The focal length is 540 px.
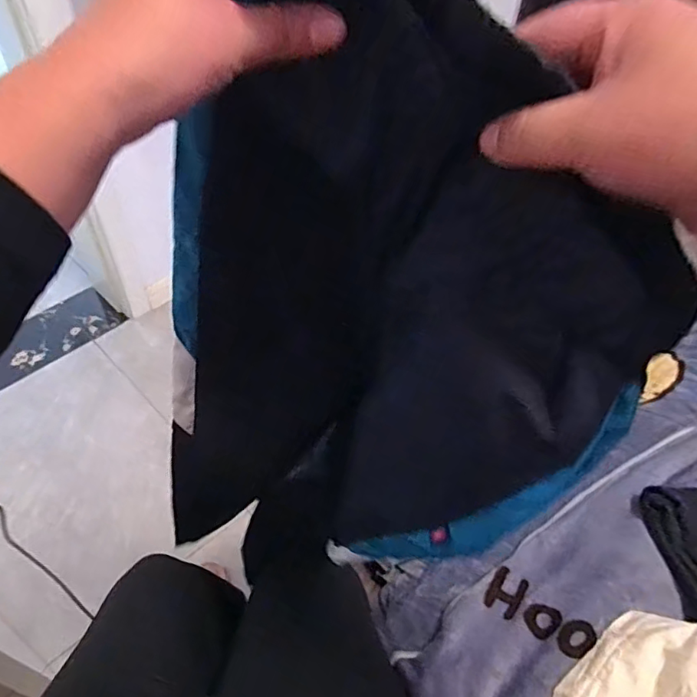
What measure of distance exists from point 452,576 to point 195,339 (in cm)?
46.1

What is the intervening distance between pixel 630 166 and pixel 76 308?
5.751 ft

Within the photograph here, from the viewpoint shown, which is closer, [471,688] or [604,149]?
[604,149]

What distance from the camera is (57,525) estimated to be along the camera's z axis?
1.19 m

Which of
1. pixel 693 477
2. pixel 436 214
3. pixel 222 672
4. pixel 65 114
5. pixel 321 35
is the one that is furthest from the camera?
pixel 693 477

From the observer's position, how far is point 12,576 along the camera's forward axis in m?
1.08

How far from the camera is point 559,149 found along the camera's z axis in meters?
0.24

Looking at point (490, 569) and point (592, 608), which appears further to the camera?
point (490, 569)

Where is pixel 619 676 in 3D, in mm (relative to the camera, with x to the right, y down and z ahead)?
(263, 324, 538)

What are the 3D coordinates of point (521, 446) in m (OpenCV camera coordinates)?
(0.086, 0.052, 0.288)

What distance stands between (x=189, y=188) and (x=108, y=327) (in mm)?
1381

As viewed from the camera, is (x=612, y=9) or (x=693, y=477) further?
(x=693, y=477)

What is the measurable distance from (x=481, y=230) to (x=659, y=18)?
96 millimetres

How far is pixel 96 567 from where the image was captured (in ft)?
3.66

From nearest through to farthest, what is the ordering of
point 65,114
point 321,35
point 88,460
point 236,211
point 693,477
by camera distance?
point 65,114 < point 321,35 < point 236,211 < point 693,477 < point 88,460

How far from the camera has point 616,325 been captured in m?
0.26

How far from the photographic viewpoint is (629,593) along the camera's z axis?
61.3 cm

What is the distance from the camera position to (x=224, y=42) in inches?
9.78

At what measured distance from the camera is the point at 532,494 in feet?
0.95

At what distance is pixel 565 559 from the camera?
66.8 centimetres

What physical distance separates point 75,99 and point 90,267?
1657 mm

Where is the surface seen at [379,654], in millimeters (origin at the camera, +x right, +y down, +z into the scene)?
(33, 348, 590)

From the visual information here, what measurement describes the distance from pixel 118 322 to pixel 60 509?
63.5cm
